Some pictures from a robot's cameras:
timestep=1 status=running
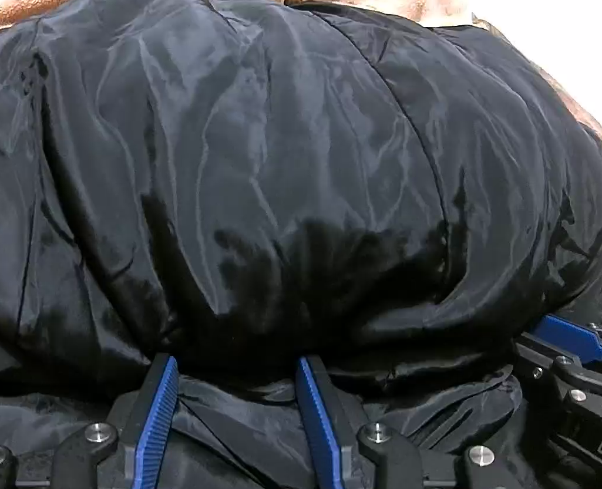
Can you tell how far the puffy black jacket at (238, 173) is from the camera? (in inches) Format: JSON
{"value_in": 3.7}
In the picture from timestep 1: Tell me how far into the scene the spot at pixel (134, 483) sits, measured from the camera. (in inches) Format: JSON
{"value_in": 2.1}
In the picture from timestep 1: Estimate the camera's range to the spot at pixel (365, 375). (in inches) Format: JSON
{"value_in": 4.2}
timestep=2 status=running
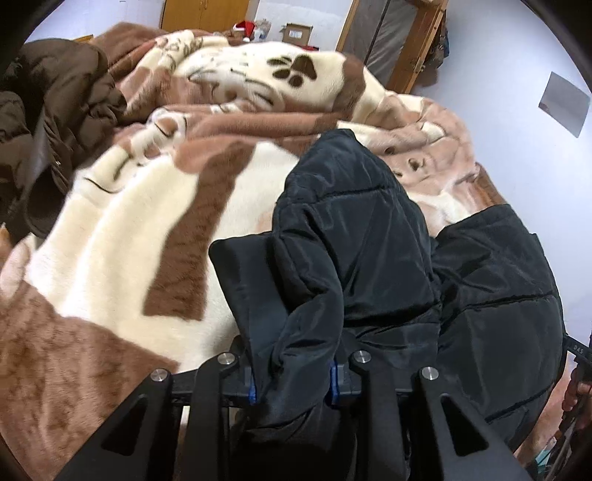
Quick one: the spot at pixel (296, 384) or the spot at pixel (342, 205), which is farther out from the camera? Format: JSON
{"value": "spot at pixel (342, 205)"}
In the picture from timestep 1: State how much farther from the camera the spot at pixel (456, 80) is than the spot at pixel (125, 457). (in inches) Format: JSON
{"value_in": 2.6}
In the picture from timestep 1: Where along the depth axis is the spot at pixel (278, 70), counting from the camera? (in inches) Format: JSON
{"value_in": 4.3}
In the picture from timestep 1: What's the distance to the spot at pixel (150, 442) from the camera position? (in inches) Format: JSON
{"value_in": 2.6}
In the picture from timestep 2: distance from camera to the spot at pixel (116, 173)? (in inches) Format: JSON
{"value_in": 10.3}
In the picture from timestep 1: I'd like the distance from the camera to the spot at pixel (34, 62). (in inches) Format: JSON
{"value_in": 3.3}
